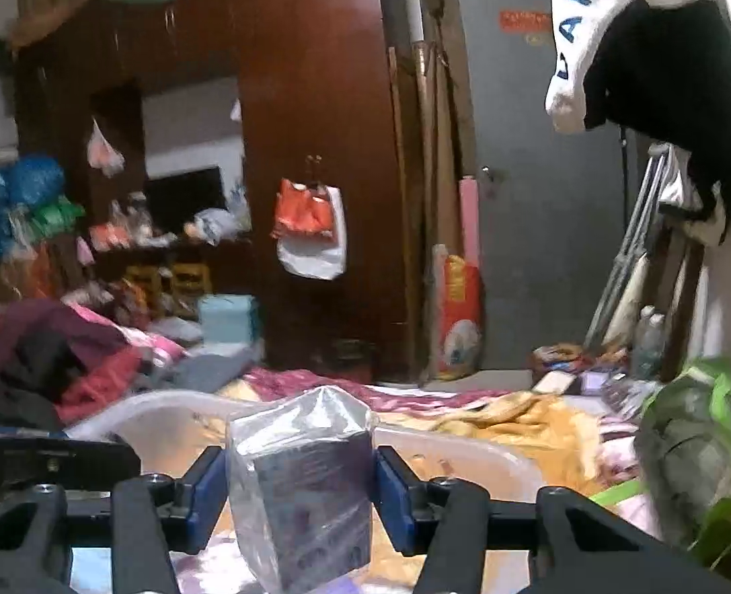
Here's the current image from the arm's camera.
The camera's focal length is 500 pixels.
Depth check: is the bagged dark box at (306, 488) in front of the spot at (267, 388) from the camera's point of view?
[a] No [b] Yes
b
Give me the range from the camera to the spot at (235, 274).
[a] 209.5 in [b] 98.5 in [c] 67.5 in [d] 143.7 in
b
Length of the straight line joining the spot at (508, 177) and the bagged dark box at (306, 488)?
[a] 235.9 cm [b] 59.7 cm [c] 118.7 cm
a
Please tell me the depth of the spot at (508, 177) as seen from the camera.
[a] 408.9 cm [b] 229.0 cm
b
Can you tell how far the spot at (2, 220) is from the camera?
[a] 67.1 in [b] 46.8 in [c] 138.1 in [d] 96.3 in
d
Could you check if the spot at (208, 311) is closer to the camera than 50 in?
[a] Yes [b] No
b
